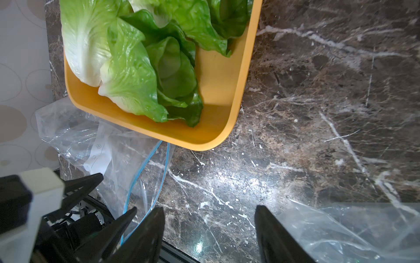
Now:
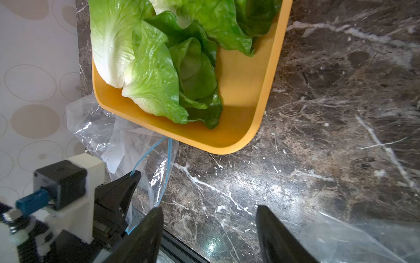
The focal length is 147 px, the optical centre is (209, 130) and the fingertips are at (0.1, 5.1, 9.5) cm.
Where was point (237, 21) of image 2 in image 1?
[212, 23]
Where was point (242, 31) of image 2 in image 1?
[216, 33]
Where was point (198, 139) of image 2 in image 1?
[179, 137]
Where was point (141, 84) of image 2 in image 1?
[118, 82]
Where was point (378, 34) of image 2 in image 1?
[335, 41]
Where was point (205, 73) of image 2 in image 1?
[184, 72]
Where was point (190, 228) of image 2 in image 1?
[174, 227]
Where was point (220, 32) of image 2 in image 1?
[197, 33]
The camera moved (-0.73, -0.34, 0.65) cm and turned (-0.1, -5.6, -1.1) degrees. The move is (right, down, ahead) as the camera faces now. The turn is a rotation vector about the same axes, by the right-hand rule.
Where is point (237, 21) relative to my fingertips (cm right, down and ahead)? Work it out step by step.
Match in image 1: (212, 23)
Lens distortion: small
Corrected for the turn = (212, 23) rotated by (0.1, 5.6, 1.1) degrees = (229, 22)
Shift in x = 229 − 237 = -8 px, too small to triangulate
Estimated depth ≈ 14.5 cm
Right of the camera ≈ 2.8 cm
Down from the camera ≈ -10.0 cm
Offset = (right, down, depth) − fingertips = (2.8, -10.0, 14.5) − (0.1, 5.1, 9.5) = (2.7, -15.1, 5.0) cm
Between the fingers? no
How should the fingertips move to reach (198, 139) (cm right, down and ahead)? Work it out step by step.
Match in image 1: (179, 137)
Lens distortion: small
Corrected for the turn = (179, 137) rotated by (0.1, 5.6, 1.1) degrees = (194, 136)
Shift in x = 194 − 198 = -4 px, too small to triangulate
Estimated depth ≈ 19.7 cm
Right of the camera = (x − centre x) × depth ÷ focal length = (198 − 209) × 19.7 ÷ 147 = -1.5 cm
Down from the camera = (y − centre y) × depth ÷ focal length = (139 − 130) × 19.7 ÷ 147 = 1.2 cm
Offset = (right, down, depth) − fingertips = (-1.5, 1.2, 19.7) − (0.1, 5.1, 9.5) = (-1.6, -3.9, 10.2) cm
Between the fingers? no
